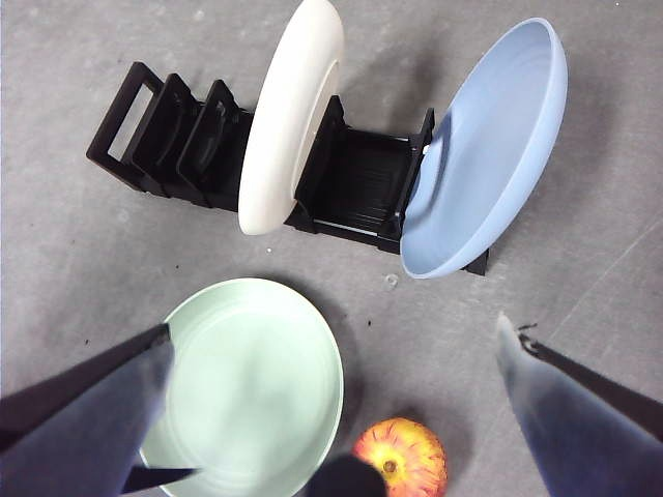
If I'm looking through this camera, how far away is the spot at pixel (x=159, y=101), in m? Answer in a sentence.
The distance from the camera to the spot at pixel (x=159, y=101) comes out to 0.474 m.
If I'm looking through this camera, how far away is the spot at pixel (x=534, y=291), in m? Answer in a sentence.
The distance from the camera to the spot at pixel (x=534, y=291) comes out to 0.394 m.
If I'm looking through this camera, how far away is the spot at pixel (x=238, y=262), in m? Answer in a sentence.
The distance from the camera to the spot at pixel (x=238, y=262) comes out to 0.476 m.
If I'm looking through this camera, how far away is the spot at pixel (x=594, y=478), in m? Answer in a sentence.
The distance from the camera to the spot at pixel (x=594, y=478) comes out to 0.089 m.
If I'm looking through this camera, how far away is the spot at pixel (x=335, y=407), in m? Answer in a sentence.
The distance from the camera to the spot at pixel (x=335, y=407) comes out to 0.384 m.
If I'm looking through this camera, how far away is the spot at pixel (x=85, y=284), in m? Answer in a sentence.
The distance from the camera to the spot at pixel (x=85, y=284) comes out to 0.514 m.
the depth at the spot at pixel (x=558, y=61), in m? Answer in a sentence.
Looking through the camera, the spot at pixel (x=558, y=61) is about 0.265 m away.
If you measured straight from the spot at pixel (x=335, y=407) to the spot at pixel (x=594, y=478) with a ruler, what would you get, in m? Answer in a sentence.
In the real scene, the spot at pixel (x=335, y=407) and the spot at pixel (x=594, y=478) are separated by 0.313 m, point to point.
